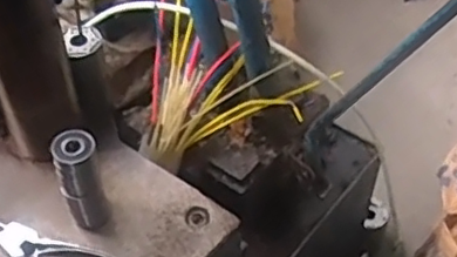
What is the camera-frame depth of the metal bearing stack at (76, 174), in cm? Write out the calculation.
Opposite edges: (69, 129), (89, 230)
True size across the view ~ 7.9 cm
Size in pixels = sqrt((89 - 69)**2 + (230 - 129)**2) = 103 px
Focal length ~ 700 px
Distance from the camera = focal length * true size / size in pixels = 700 * 7.9 / 103 = 53.7 cm
